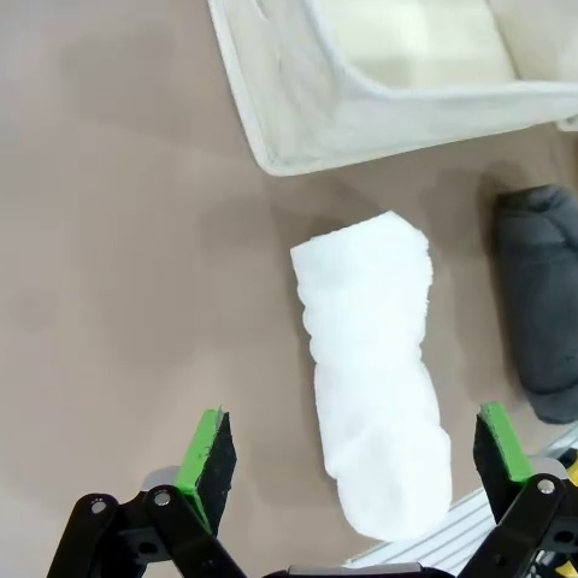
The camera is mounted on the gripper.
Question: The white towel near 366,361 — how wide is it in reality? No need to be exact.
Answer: 8 cm.

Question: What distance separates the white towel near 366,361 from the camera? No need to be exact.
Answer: 25 cm.

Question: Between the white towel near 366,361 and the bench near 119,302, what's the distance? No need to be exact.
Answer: 16 cm.

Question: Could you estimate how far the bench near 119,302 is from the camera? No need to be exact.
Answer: 25 cm.

